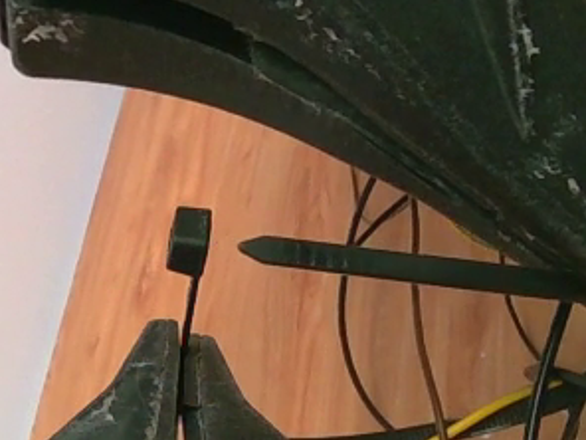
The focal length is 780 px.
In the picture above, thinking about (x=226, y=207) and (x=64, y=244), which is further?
(x=64, y=244)

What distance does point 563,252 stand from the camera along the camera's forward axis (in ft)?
0.406

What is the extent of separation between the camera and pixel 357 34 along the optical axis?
4.55 inches

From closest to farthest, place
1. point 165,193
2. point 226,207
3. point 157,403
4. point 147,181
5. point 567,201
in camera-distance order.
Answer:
point 157,403 < point 567,201 < point 226,207 < point 165,193 < point 147,181

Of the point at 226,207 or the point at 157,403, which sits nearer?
the point at 157,403

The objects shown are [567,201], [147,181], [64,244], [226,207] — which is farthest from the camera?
[64,244]

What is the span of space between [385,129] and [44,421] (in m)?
0.548

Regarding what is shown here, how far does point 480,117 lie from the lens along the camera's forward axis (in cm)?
12.3

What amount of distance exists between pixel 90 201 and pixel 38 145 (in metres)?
0.072

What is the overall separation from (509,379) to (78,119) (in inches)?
22.99

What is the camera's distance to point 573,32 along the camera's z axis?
134 mm

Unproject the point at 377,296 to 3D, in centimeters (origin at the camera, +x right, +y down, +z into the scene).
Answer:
(3.5, 3.3, 34.3)

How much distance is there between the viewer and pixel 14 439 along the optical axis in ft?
2.011

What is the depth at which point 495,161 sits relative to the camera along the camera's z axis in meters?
0.120

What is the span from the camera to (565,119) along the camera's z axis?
0.128 meters

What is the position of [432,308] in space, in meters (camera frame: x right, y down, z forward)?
(0.054, 0.035, 0.314)

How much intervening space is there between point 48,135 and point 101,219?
0.114 m

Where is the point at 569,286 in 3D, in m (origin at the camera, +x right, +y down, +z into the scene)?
(0.043, 0.011, 0.128)

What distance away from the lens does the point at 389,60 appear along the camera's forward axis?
116 mm

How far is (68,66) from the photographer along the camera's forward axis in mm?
139

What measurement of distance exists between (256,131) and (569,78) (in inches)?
15.08

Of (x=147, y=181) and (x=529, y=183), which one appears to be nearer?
(x=529, y=183)

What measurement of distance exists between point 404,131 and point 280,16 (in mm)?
26
